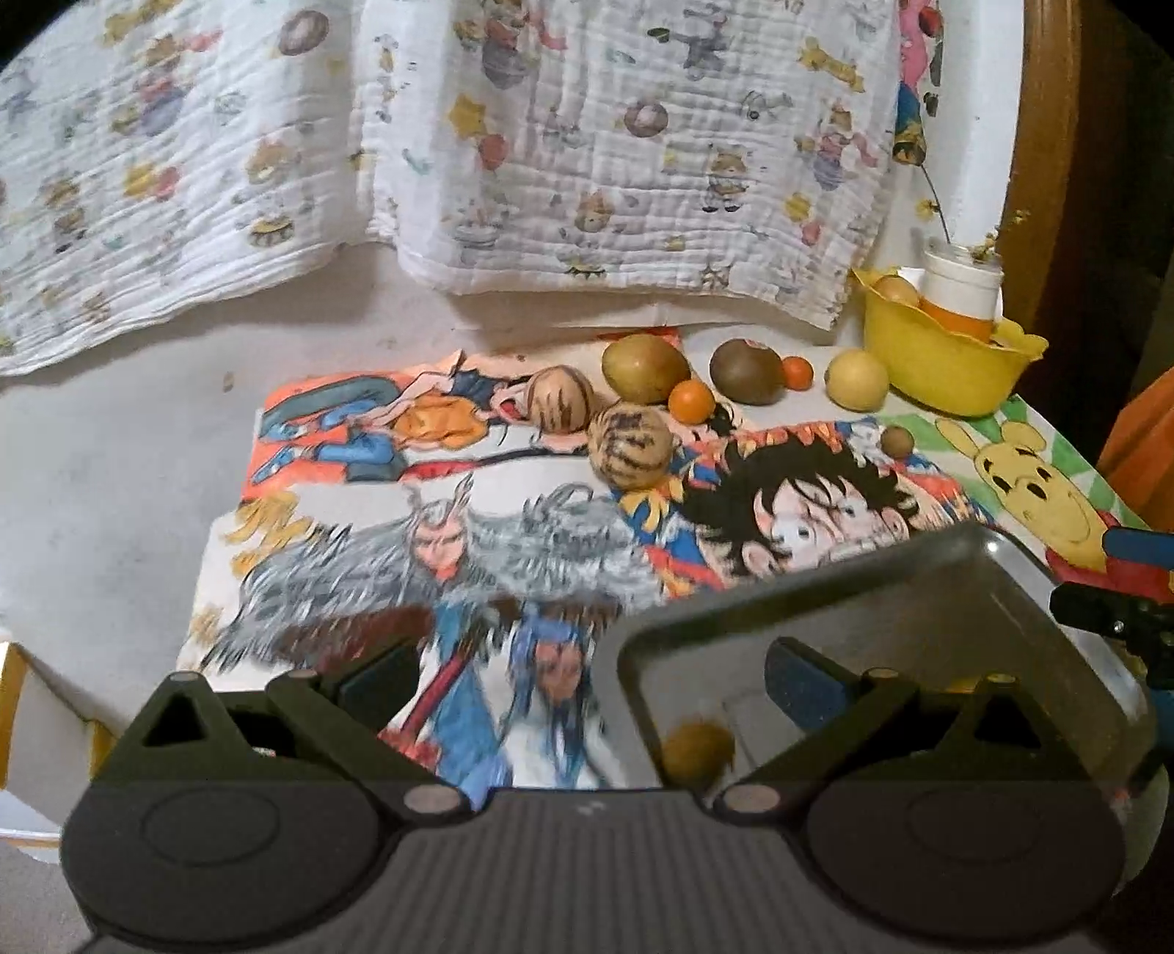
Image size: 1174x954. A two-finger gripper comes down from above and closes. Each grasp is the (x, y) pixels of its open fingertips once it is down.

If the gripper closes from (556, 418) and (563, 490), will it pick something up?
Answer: No

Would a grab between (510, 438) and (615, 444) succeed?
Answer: No

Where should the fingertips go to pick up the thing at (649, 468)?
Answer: [[585, 435], [674, 476]]

